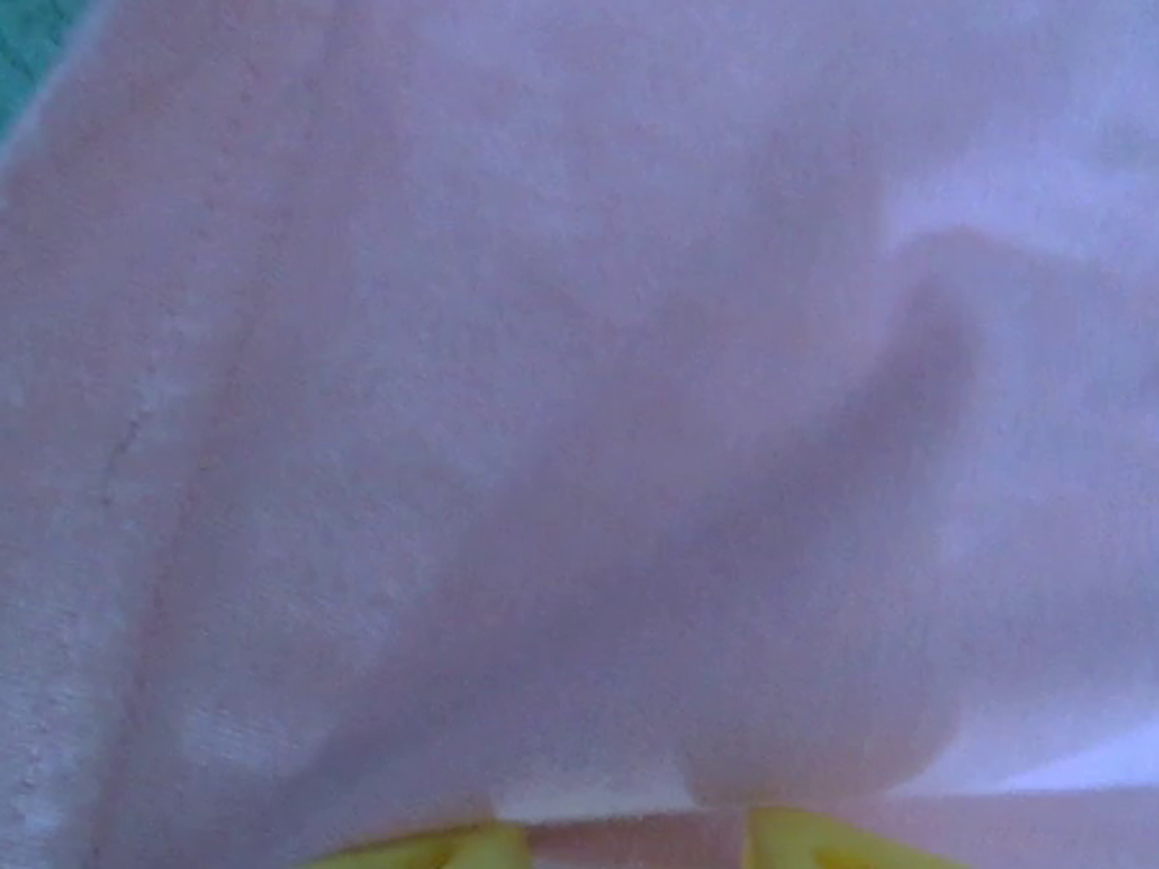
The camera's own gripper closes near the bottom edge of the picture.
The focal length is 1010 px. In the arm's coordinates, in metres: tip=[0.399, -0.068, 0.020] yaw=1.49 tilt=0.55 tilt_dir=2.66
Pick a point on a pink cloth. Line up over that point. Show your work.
Pink cloth: pixel (546, 348)
Where the gripper would land: (622, 857)
Gap right in the picture ≈ -0.008 m
Gap up in the picture ≈ 0.049 m
Picture right, in the arm's axes = (cos(yaw), sin(yaw)) = (cos(1.49), sin(1.49)) = (0.081, 0.997)
Picture up, in the arm's axes = (-sin(yaw), cos(yaw)) = (-0.997, 0.081)
Move = gap right * picture right + gap up * picture up = -0.008 * (0.081, 0.997) + 0.049 * (-0.997, 0.081) = (-0.050, -0.004) m
Target = tip + move = (0.399, -0.068) + (-0.050, -0.004) = (0.349, -0.072) m
Distance to move = sqrt((-0.050)^2 + (-0.004)^2) = 0.050 m
Already lined up (within 0.02 m)? 0.050 >= 0.02, so no
